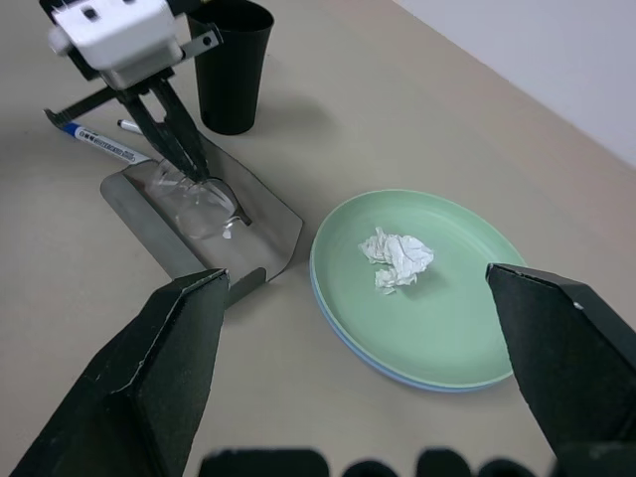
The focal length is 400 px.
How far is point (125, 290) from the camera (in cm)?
28.9
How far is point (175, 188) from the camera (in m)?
0.328
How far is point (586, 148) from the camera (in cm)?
56.9
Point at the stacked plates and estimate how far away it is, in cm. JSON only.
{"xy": [446, 328], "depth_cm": 31.0}
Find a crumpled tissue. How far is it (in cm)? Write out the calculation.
Location: (397, 256)
Edges: (389, 235), (410, 283)
Size in the image = sqrt((410 - 389)^2 + (283 - 235)^2) = 52 px
Real size: about 4.3 cm
Distance from the camera = focal length * real size / size in the image = 400 * 4.3 / 52 = 33.1 cm
